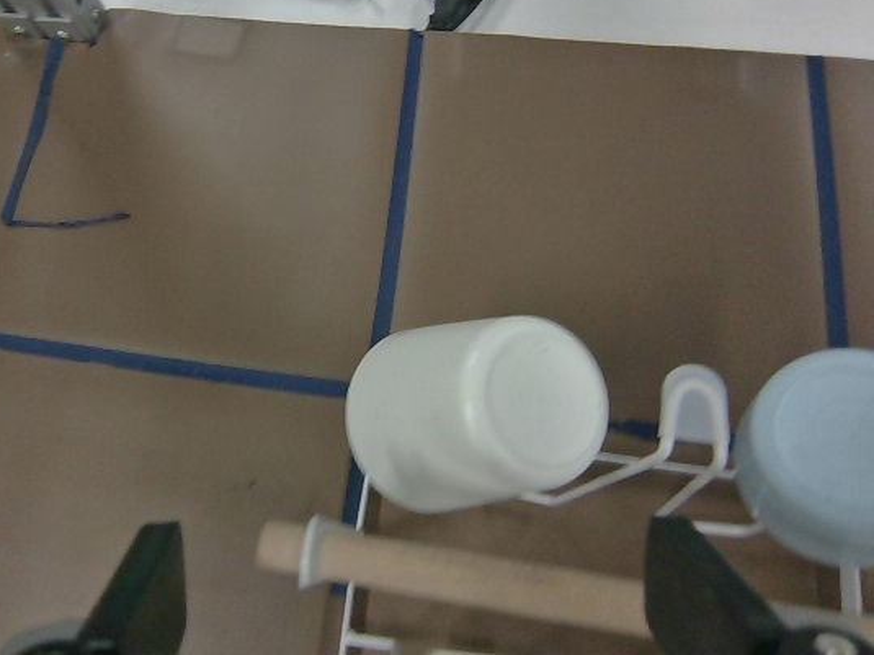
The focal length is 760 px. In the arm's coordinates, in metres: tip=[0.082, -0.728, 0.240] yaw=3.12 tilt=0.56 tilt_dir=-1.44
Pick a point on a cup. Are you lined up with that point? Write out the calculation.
Cup: pixel (479, 410)
Going straight down, the gripper lands at: (419, 557)
Gap right in the picture ≈ 0.021 m
Gap up in the picture ≈ 0.045 m
Picture right, in the arm's axes = (cos(yaw), sin(yaw)) = (cos(3.12), sin(3.12)) = (-1.000, 0.022)
Picture up, in the arm's axes = (-sin(yaw), cos(yaw)) = (-0.022, -1.000)
Move = gap right × picture right + gap up × picture up = 0.021 × (-1.000, 0.022) + 0.045 × (-0.022, -1.000) = (-0.022, -0.045) m
New position = tip + move = (0.082, -0.728) + (-0.022, -0.045) = (0.060, -0.773) m
Length of the move = √((-0.022)² + (-0.045)²) = 0.050 m
Lined up (within 0.02 m)? 0.050 ≥ 0.02, so no
